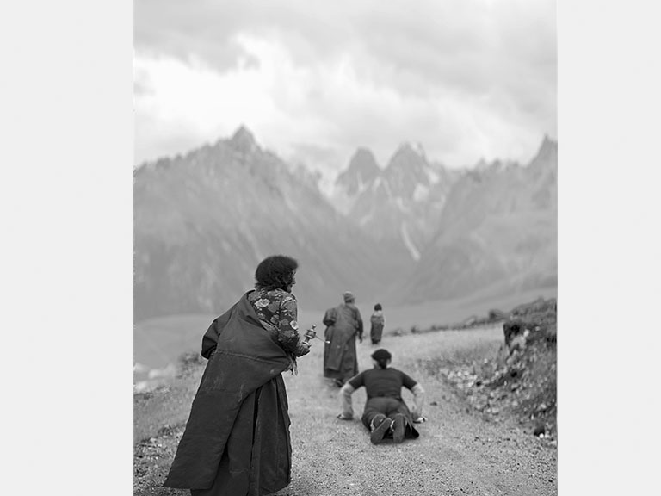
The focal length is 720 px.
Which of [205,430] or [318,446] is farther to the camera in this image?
[318,446]

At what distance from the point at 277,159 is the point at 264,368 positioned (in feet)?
14.8

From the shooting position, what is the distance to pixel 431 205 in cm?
1051

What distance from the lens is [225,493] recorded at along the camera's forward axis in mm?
5689

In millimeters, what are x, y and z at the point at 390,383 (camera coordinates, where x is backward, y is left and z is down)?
(-7917, -662, 1501)

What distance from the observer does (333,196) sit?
33.6 feet

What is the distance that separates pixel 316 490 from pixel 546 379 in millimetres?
4907

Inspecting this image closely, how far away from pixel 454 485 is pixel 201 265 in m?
4.07

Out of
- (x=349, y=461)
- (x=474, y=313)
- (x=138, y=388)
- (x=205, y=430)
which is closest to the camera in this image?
(x=205, y=430)

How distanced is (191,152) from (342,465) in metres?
4.55

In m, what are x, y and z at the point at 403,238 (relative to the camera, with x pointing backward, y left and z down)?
(-10.25, -1.04, -0.13)

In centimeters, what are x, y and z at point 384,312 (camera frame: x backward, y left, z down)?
(-888, -67, 80)

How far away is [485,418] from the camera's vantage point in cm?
905

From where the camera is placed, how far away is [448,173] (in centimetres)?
1006

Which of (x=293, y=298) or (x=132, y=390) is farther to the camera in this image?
(x=132, y=390)

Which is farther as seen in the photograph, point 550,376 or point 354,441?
point 550,376

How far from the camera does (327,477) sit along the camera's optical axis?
657cm

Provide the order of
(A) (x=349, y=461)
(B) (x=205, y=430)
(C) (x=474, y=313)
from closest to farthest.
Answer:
(B) (x=205, y=430) → (A) (x=349, y=461) → (C) (x=474, y=313)

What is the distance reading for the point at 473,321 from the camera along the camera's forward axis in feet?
33.1

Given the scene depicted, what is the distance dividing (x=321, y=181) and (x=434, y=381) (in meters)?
3.19

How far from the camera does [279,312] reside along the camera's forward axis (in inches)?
229

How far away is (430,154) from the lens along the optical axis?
32.2 feet

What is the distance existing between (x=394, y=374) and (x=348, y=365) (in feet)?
2.82
